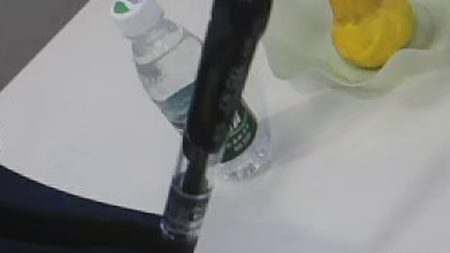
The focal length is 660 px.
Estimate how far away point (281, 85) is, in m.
0.63
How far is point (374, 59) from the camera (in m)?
0.56
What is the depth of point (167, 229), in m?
0.22
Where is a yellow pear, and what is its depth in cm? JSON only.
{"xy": [374, 16], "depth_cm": 54.8}
